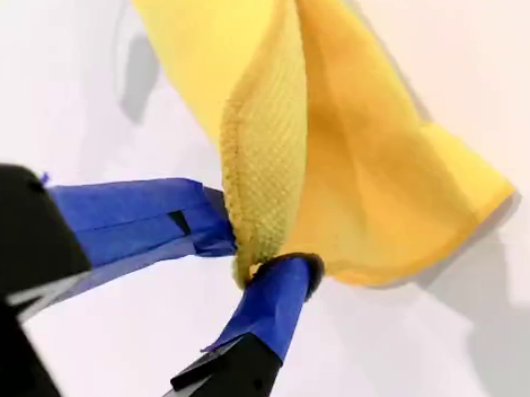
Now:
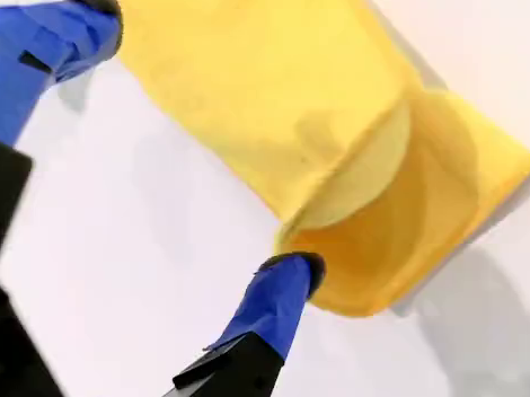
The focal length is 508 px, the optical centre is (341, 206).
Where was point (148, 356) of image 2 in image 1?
[179, 347]
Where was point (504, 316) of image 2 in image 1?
[488, 330]
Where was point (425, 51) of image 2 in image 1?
[434, 96]
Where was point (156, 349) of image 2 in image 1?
[186, 340]
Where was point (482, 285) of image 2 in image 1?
[470, 302]
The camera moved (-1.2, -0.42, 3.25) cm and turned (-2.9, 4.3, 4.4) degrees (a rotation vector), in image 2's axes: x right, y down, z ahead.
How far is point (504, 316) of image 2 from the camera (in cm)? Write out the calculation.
In image 1: (488, 330)
Lens distortion: small
Corrected for the turn = (488, 330) rotated by (2.9, -4.3, -4.4) degrees = (454, 291)
Shift in x = 454 - 504 = -50 px
Pixels from centre = 454 - 341 = 113 px
Depth = (focal length * move right - pixels from centre * move ahead) / shift = (508 * (-1.2) - 113 * 3.25) / (-50) = (-609.6 - 367.25) / (-50) = -976.85 / (-50) = 19.5 cm
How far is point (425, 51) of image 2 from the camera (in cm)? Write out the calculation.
In image 1: (434, 96)
Lens distortion: small
Corrected for the turn = (434, 96) rotated by (2.9, -4.3, -4.4) degrees = (386, 65)
Shift in x = 386 - 425 = -39 px
Pixels from centre = 386 - 341 = 45 px
Depth = (focal length * move right - pixels from centre * move ahead) / shift = (508 * (-1.2) - 45 * 3.25) / (-39) = (-609.6 - 146.25) / (-39) = -755.85 / (-39) = 19.4 cm
